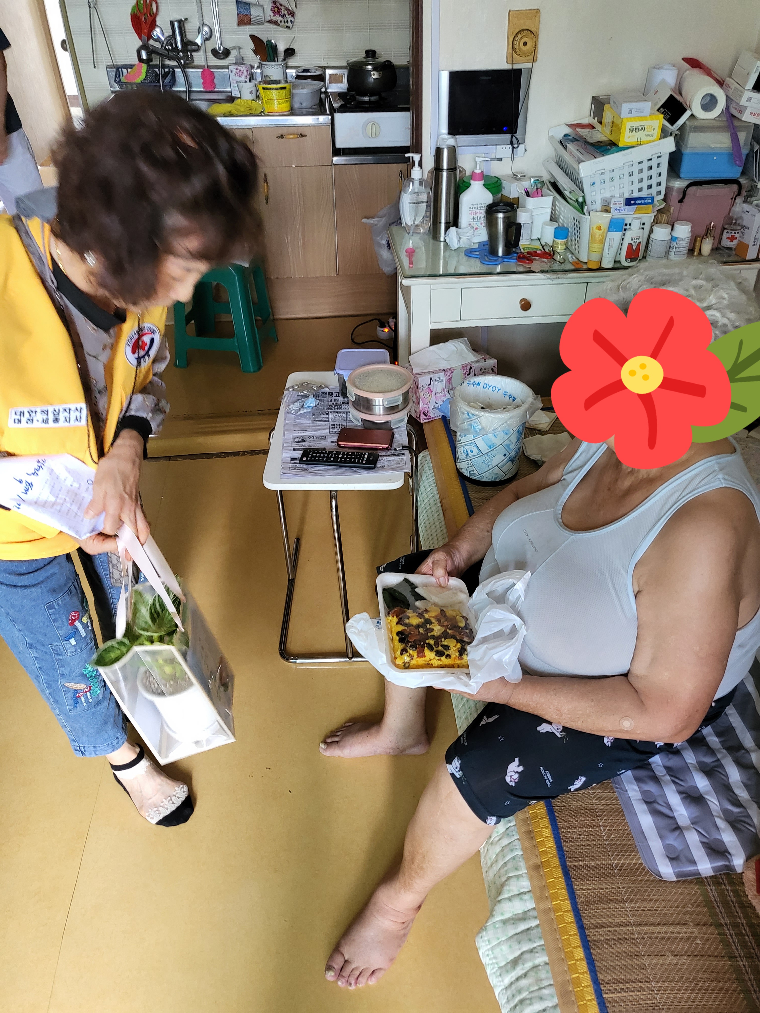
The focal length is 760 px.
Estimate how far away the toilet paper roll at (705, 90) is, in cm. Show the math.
Opposite edges: (682, 74), (719, 114)
Physical span ≈ 13.4 cm
Span in the image = sqrt((719 - 682)^2 + (114 - 74)^2) = 54 px
Distance = focal length * physical span / span in the image = 760 * 13.4 / 54 = 188.6 cm
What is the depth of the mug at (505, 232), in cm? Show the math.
Opposite edges: (502, 202), (505, 257)
Physical span ≈ 14.2 cm
Span in the image = sqrt((505 - 502)^2 + (257 - 202)^2) = 55 px
Distance = focal length * physical span / span in the image = 760 * 14.2 / 55 = 196.2 cm
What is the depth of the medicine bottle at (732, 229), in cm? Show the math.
Opposite edges: (738, 203), (726, 249)
Physical span ≈ 12.3 cm
Span in the image = sqrt((738 - 726)^2 + (249 - 203)^2) = 48 px
Distance = focal length * physical span / span in the image = 760 * 12.3 / 48 = 194.8 cm
